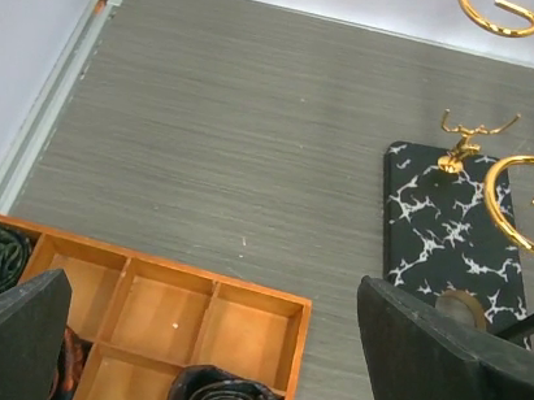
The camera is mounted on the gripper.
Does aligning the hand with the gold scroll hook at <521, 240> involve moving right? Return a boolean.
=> true
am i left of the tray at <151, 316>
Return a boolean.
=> false
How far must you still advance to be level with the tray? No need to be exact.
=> 162 mm from the fingertips.
